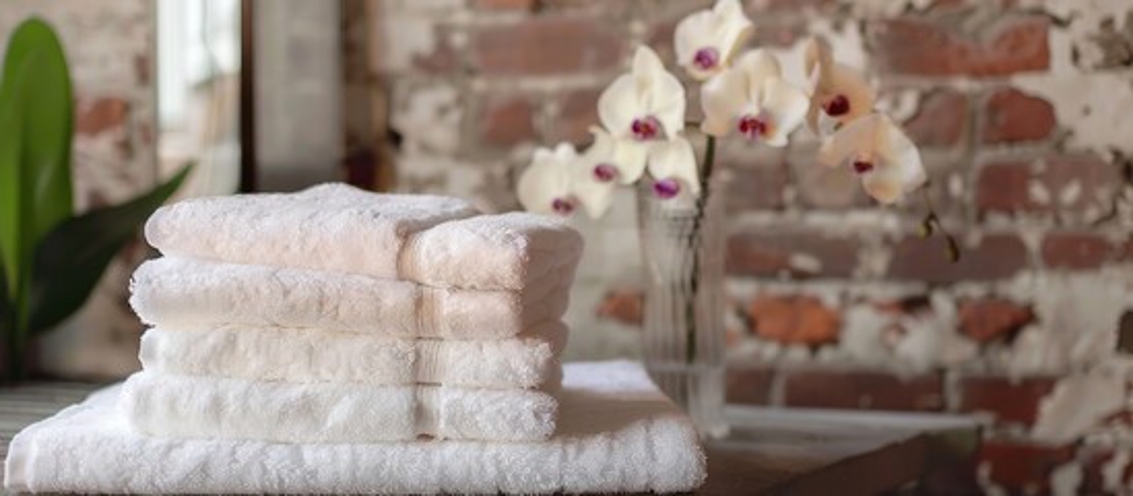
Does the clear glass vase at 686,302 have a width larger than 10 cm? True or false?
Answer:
False.
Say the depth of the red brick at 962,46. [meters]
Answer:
Approx. 2.470 m.
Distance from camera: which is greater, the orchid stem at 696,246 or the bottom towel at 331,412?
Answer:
The orchid stem.
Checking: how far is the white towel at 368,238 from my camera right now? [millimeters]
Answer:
Approx. 1766 mm.
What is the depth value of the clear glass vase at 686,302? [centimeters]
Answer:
Approx. 217.8 cm.
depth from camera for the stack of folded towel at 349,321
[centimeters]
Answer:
Approx. 177.0 cm.
